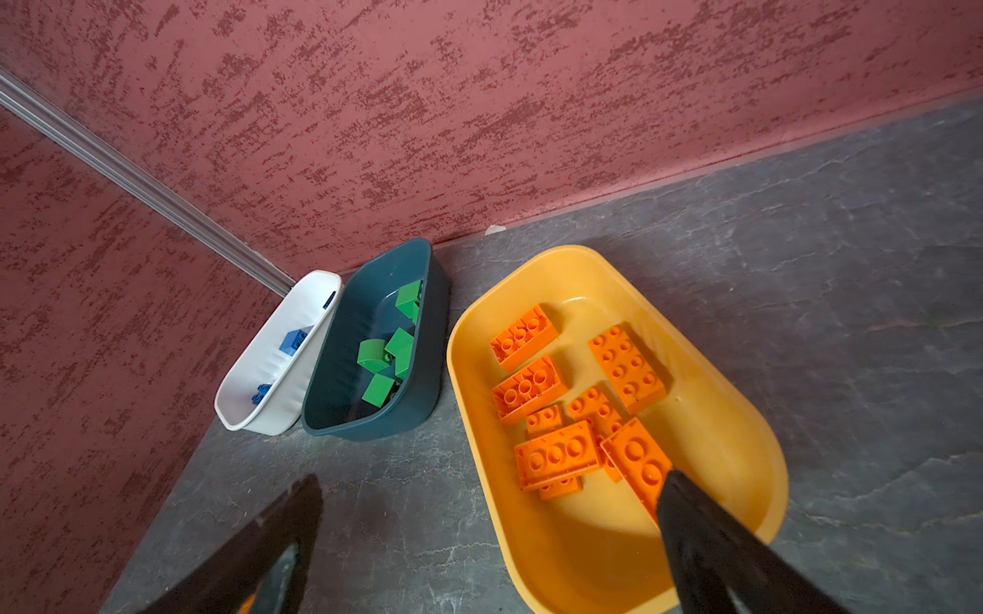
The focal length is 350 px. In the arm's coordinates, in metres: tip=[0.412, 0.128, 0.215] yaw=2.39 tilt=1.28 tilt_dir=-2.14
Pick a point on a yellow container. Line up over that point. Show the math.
Yellow container: pixel (581, 544)
Where the gripper would land: (643, 579)
Offset right in the image ≈ -0.035 m
Offset up in the image ≈ 0.020 m
Image right, in the arm's axes = (cos(yaw), sin(yaw)) = (cos(2.39), sin(2.39)) = (-0.731, 0.683)
Image up, in the arm's axes = (-sin(yaw), cos(yaw)) = (-0.683, -0.731)
Move = offset right × image right + offset up × image up = -0.035 × (-0.731, 0.683) + 0.020 × (-0.683, -0.731) = (0.012, -0.039) m
Goal = tip + move = (0.412, 0.128) + (0.012, -0.039) = (0.424, 0.089) m
Distance to move = √(0.012² + (-0.039)²) = 0.041 m
Lined up before the move (within 0.02 m)? 0.041 ≥ 0.02, so no
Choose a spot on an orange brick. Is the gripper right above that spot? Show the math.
Orange brick: pixel (534, 387)
Where the gripper would land: (643, 579)
Offset right in the image ≈ -0.049 m
Offset up in the image ≈ 0.130 m
Image right, in the arm's axes = (cos(yaw), sin(yaw)) = (cos(2.39), sin(2.39)) = (-0.731, 0.683)
Image up, in the arm's axes = (-sin(yaw), cos(yaw)) = (-0.683, -0.731)
Move = offset right × image right + offset up × image up = -0.049 × (-0.731, 0.683) + 0.130 × (-0.683, -0.731) = (-0.053, -0.128) m
Goal = tip + move = (0.412, 0.128) + (-0.053, -0.128) = (0.359, 0.000) m
Distance to move = √((-0.053)² + (-0.128)²) = 0.139 m
Lined up (within 0.02 m)? 0.139 ≥ 0.02, so no
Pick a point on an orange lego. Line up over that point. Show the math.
Orange lego: pixel (640, 389)
Where the gripper would land: (643, 579)
Offset right in the image ≈ 0.036 m
Offset up in the image ≈ 0.103 m
Image right, in the arm's axes = (cos(yaw), sin(yaw)) = (cos(2.39), sin(2.39)) = (-0.731, 0.683)
Image up, in the arm's axes = (-sin(yaw), cos(yaw)) = (-0.683, -0.731)
Move = offset right × image right + offset up × image up = 0.036 × (-0.731, 0.683) + 0.103 × (-0.683, -0.731) = (-0.097, -0.051) m
Goal = tip + move = (0.412, 0.128) + (-0.097, -0.051) = (0.315, 0.077) m
Distance to move = √((-0.097)² + (-0.051)²) = 0.110 m
Lined up before the move (within 0.02 m)? 0.110 ≥ 0.02, so no
